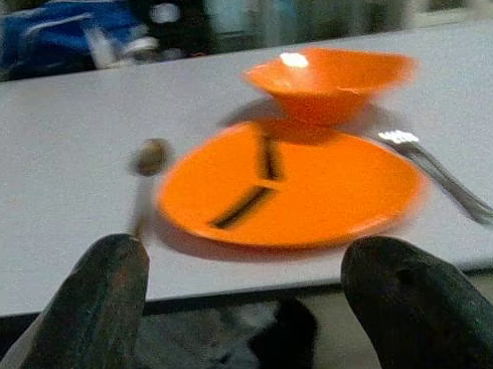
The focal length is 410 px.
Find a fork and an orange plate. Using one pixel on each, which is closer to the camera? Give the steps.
Fork: pixel (402, 142), depth ≈ 42.4 cm
Orange plate: pixel (230, 207), depth ≈ 35.5 cm
Compare the depths: 35.5 < 42.4
Closer: orange plate
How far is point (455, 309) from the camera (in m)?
0.067
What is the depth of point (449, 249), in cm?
29.3
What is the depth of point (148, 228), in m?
0.351
